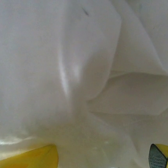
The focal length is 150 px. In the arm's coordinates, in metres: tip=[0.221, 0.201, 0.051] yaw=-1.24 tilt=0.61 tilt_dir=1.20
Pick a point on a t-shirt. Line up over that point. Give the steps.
T-shirt: at (106, 94)
Going straight down, the gripper lands at: (115, 142)
Error right in the picture ≈ -0.010 m
Error up in the picture ≈ 0.034 m
Picture right, in the arm's axes = (cos(yaw), sin(yaw)) = (cos(-1.24), sin(-1.24)) = (0.325, -0.946)
Picture up, in the arm's axes = (-sin(yaw), cos(yaw)) = (0.946, 0.325)
Move = error right × picture right + error up × picture up = -0.010 × (0.325, -0.946) + 0.034 × (0.946, 0.325) = (0.029, 0.021) m
Goal = tip + move = (0.221, 0.201) + (0.029, 0.021) = (0.250, 0.222) m
Distance to move = √(0.029² + 0.021²) = 0.036 m
Lined up before moving (within 0.02 m)? 0.036 ≥ 0.02, so no
